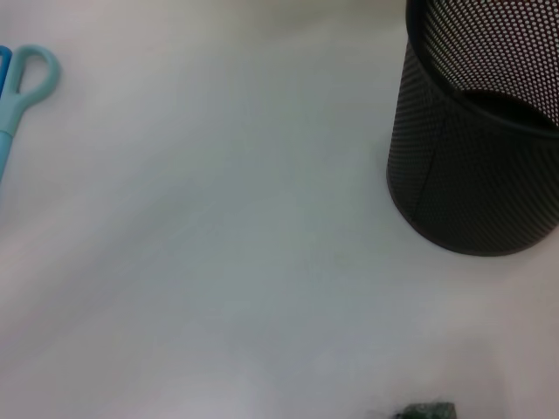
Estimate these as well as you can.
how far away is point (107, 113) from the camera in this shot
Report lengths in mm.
274 mm.

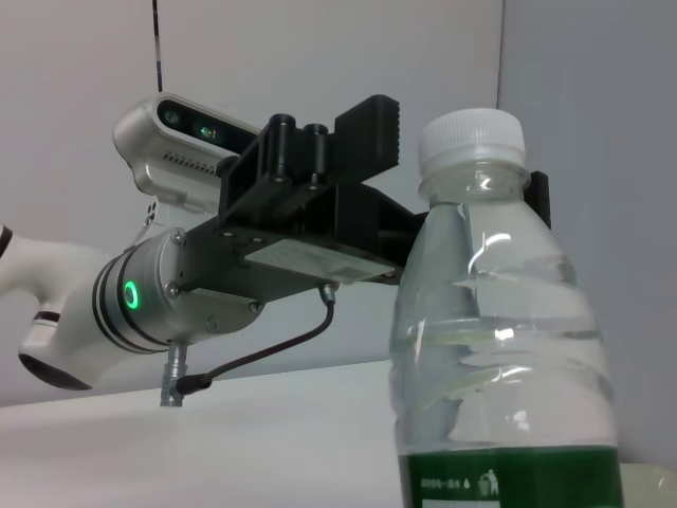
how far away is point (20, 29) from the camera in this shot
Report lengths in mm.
629 mm.

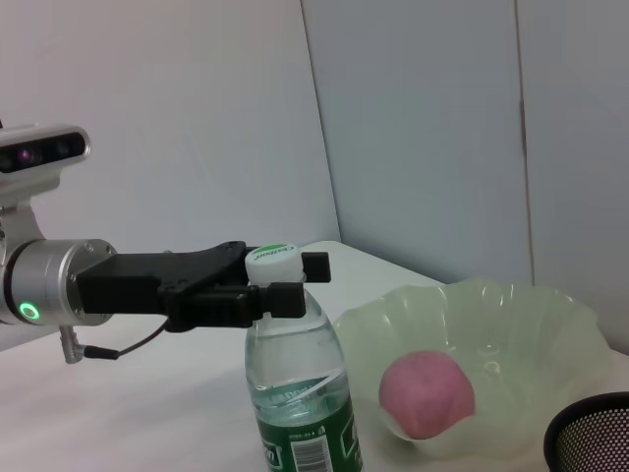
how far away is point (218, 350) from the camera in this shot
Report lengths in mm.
621 mm.

